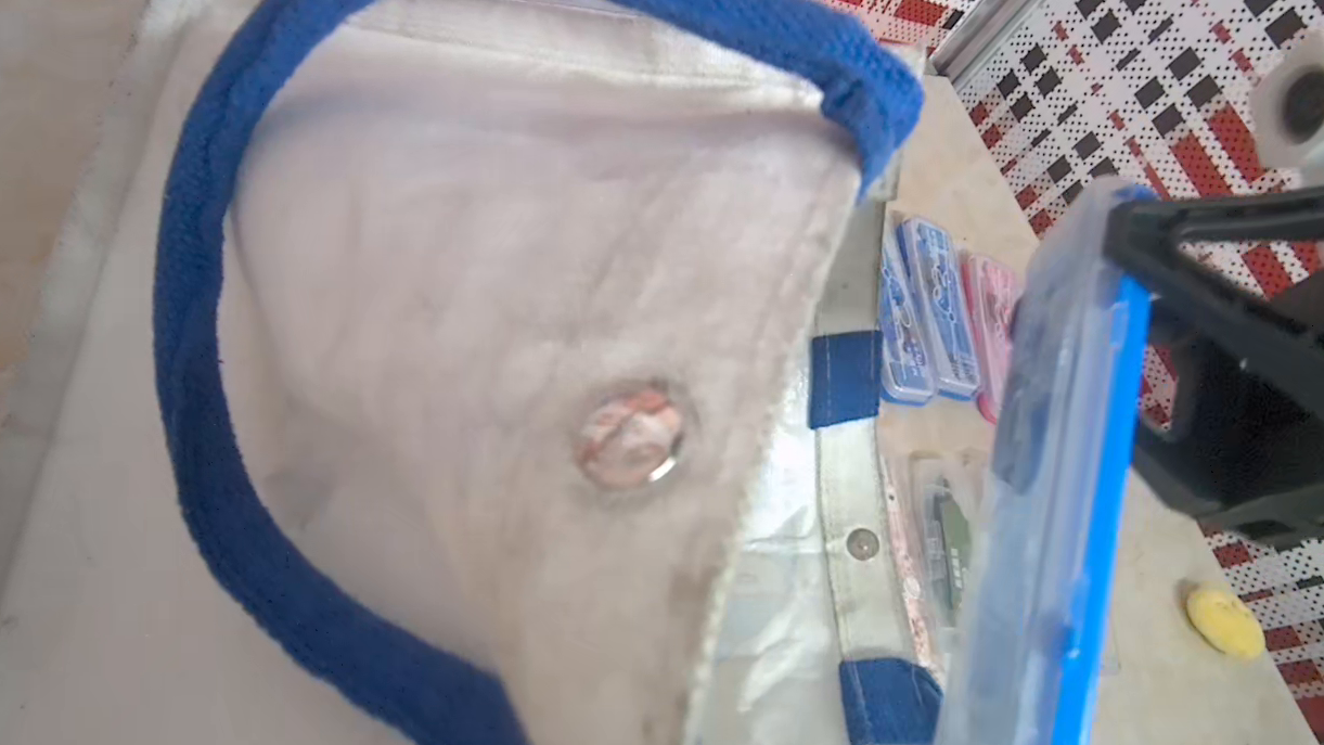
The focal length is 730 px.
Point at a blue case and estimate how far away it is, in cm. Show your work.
Location: (930, 253)
Endpoints: (922, 219), (966, 399)
Size in the image = √((966 - 922)² + (399 - 219)²) = 185 px
Actual size ≈ 15.8 cm
Distance from the camera = focal length × actual size / size in the image = 730 × 15.8 / 185 = 62.3 cm
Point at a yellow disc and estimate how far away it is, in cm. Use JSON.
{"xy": [1226, 624], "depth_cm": 59.6}
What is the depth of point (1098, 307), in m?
0.195
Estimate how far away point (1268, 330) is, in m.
0.172
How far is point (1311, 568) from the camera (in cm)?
67.1
